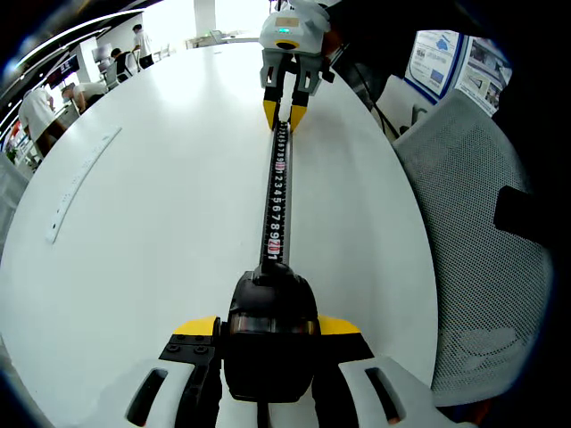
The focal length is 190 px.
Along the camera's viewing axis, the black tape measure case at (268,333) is 0.07 m out.
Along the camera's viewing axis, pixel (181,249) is 0.17 m out.
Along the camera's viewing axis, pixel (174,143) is 0.25 m out.
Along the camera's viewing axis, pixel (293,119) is 0.25 m out.
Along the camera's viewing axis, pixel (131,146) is 0.25 m out.
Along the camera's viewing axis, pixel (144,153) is 0.24 m out.
